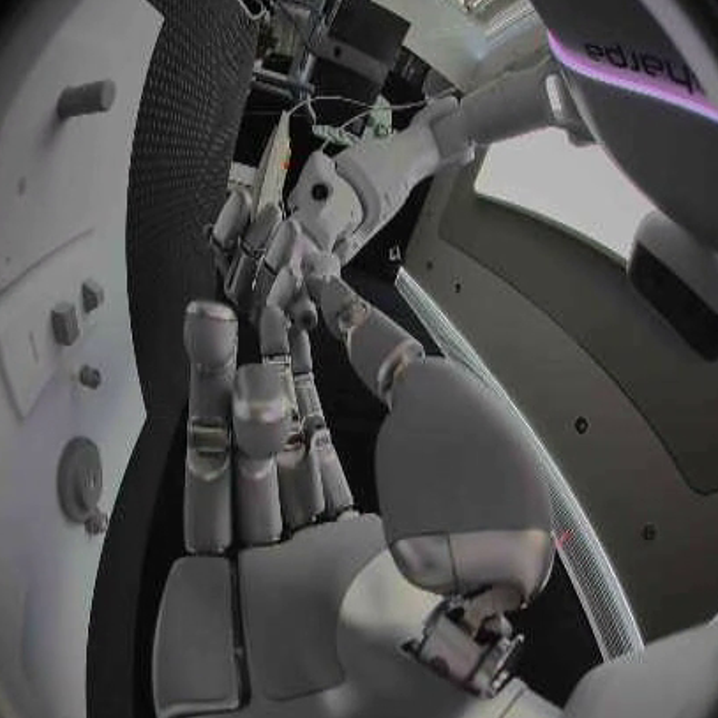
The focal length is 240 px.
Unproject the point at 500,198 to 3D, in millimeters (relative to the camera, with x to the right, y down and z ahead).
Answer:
(1098, -1028, 1511)

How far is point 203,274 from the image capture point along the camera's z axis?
461 millimetres

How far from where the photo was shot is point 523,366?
51.79 inches

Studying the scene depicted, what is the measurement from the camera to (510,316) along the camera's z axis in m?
1.446

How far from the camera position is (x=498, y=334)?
1.527 meters

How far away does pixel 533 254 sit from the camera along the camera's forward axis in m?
1.292

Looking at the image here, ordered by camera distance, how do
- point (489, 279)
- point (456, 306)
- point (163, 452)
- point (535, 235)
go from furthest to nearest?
point (456, 306) > point (489, 279) > point (535, 235) > point (163, 452)

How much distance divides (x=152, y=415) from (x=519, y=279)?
6.220 ft

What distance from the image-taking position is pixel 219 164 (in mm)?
376

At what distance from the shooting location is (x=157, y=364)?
292 mm

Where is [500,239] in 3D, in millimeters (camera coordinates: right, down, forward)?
(1092, -765, 1567)

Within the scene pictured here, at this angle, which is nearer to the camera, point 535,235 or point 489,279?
point 535,235

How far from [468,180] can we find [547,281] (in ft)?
4.056

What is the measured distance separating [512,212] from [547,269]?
1.679 ft

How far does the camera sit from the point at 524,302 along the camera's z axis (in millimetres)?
1347

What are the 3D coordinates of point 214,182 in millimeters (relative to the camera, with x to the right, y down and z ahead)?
(-293, -294, 382)

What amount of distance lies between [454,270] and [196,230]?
6.860ft

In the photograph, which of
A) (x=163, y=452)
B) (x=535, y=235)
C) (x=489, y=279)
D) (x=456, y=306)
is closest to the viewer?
(x=163, y=452)

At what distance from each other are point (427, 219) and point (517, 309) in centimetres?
148.2

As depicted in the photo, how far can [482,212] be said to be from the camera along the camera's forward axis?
5.714 ft

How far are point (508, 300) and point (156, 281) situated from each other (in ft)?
6.020

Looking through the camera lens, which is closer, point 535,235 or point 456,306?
point 535,235
